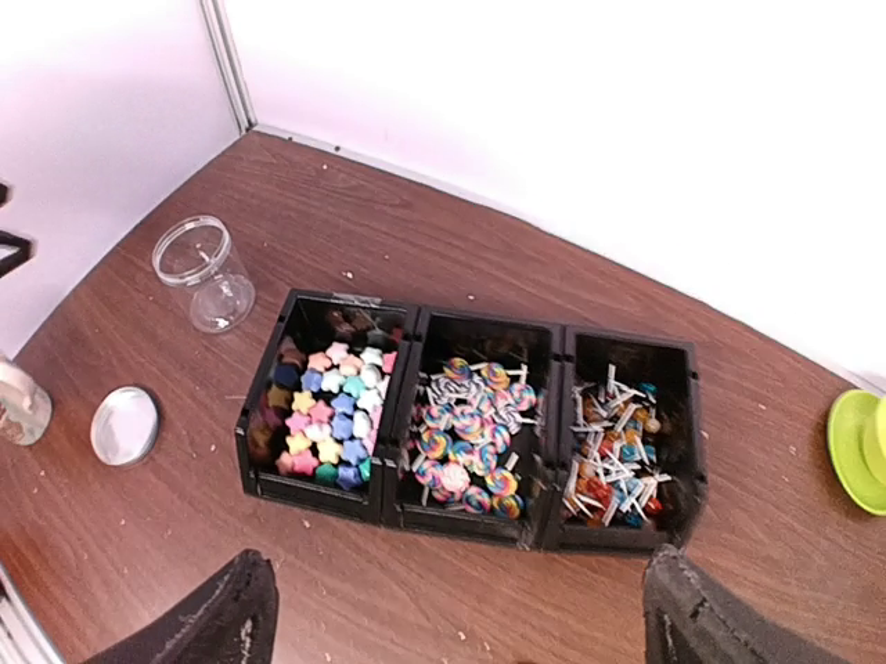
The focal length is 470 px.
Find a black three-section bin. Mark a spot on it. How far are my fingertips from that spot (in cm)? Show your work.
Where the fingertips would meet: pixel (457, 579), depth ≈ 9.2 cm
Black three-section bin: pixel (561, 356), depth ≈ 36.9 cm
Forward = object depth - fingertip depth = 36.9 - 9.2 = 27.7 cm
Right of the fingertips ≈ 8.7 cm
Down from the fingertips ≈ -3.3 cm
Total distance = √(forward² + right² + down²) = √(27.7² + 8.7² + (-3.3)²) = 29.2 cm
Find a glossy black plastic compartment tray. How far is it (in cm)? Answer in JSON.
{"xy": [302, 321], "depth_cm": 41.7}
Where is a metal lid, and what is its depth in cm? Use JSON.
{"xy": [125, 429], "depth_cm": 40.3}
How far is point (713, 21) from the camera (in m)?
0.30
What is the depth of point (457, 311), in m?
0.39
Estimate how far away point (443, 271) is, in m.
0.52
